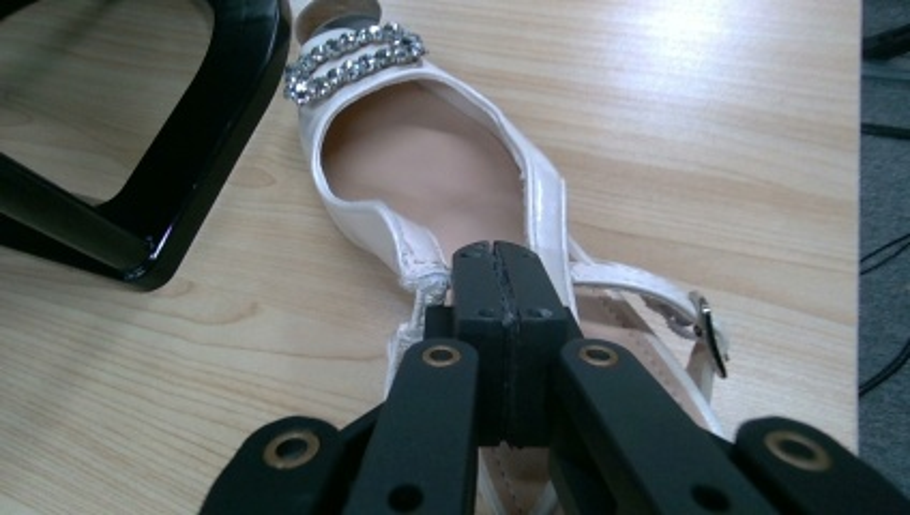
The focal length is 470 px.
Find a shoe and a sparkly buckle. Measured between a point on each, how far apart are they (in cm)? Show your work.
Shoe: at (434, 181), depth ~ 19.0 cm
Sparkly buckle: at (312, 89), depth ~ 18.0 cm
Difference across the image ~ 5.8 cm
Depth difference = 19.0 - 18.0 = 1.0 cm
Straight-line distance = sqrt(difference across the image**2 + depth difference**2) = sqrt(5.8**2 + 1.0**2) = 5.9 cm
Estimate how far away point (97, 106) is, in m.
0.258
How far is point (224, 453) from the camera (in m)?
0.170
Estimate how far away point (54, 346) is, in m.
0.199
